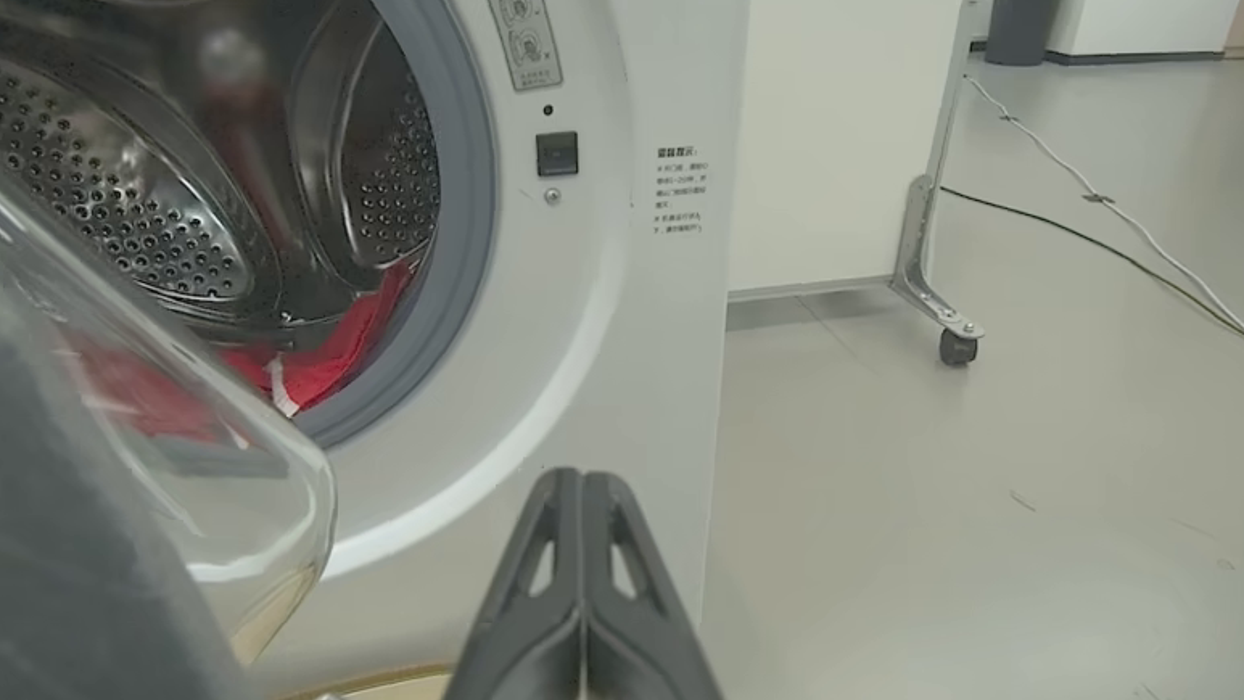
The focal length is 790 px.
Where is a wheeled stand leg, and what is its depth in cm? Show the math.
Location: (956, 332)
Endpoints: (906, 212), (954, 365)
Apparent span = sqrt((954 - 906)**2 + (365 - 212)**2) = 160 px
Actual span ~ 24.1 cm
Distance from the camera = focal length * actual span / apparent span = 790 * 24.1 / 160 = 119.0 cm
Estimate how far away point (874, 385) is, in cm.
108.6
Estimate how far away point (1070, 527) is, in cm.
83.8
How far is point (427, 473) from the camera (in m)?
0.477
